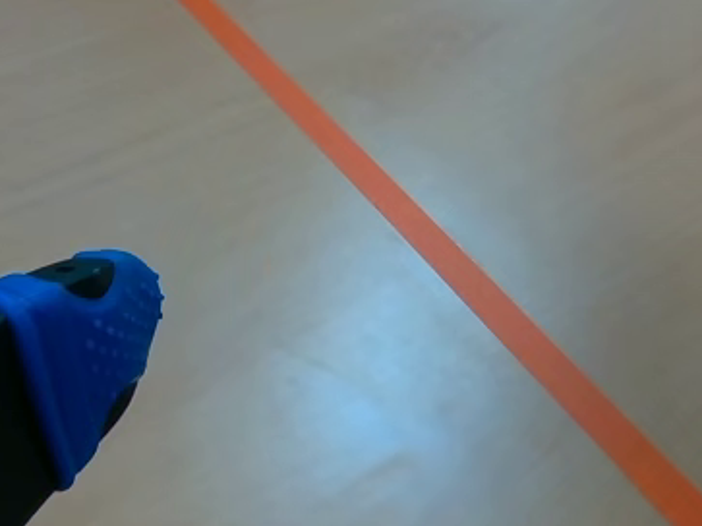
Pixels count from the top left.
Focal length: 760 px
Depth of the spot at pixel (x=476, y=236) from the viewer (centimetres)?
38.3 cm
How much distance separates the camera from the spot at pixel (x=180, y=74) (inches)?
18.1 in
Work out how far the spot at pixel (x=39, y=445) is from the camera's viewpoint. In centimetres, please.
9.3 cm
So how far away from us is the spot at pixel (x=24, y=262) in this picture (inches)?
15.0 in
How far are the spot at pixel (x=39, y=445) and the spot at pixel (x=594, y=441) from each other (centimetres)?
27.0 cm
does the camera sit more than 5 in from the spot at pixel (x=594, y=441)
Yep
